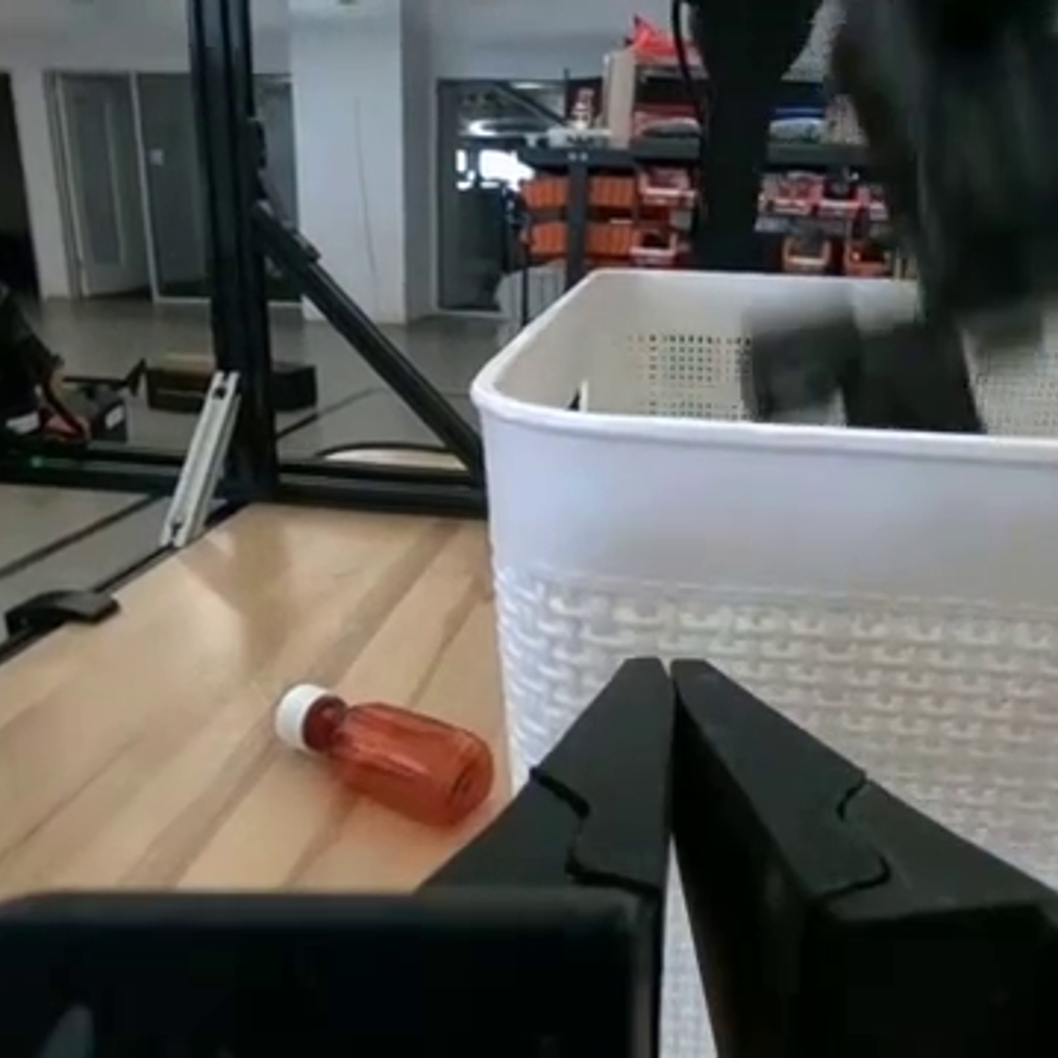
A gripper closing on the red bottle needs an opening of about 38 mm.
